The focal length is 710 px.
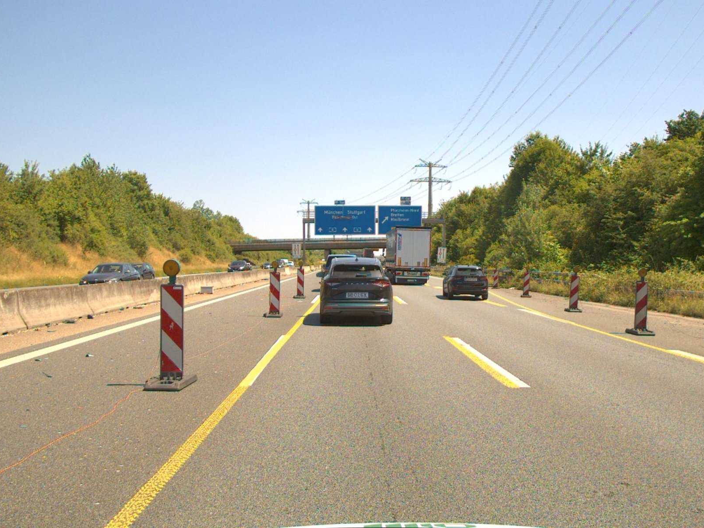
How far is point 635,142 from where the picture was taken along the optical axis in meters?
49.1

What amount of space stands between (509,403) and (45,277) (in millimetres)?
58864

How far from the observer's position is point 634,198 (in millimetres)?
39749

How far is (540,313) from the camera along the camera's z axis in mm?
22498

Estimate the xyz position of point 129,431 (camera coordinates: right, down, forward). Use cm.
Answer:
(-196, 141, 635)

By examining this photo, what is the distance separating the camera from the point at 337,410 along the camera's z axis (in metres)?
7.40

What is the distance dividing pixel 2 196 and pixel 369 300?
193 ft

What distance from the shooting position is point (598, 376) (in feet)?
32.7

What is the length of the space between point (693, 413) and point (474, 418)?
2458 millimetres

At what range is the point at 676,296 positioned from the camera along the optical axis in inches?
963

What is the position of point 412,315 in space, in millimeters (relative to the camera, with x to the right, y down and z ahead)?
(1768, 1428, 20620)

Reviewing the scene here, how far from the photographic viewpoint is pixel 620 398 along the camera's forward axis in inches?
321

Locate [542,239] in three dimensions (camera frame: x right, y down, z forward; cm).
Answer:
(1361, -168, 5019)

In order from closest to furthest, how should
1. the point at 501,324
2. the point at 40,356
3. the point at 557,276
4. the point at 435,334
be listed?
the point at 40,356
the point at 435,334
the point at 501,324
the point at 557,276

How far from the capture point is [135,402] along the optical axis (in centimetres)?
762

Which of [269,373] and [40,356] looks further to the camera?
[40,356]

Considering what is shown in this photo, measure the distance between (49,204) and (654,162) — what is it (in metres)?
63.4

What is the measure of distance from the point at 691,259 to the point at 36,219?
62.4 meters

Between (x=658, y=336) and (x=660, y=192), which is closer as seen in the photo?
(x=658, y=336)

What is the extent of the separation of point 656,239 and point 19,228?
57.0 metres

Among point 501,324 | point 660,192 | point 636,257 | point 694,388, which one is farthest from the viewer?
point 660,192

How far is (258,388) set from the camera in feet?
28.5

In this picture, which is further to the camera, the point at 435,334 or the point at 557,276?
the point at 557,276
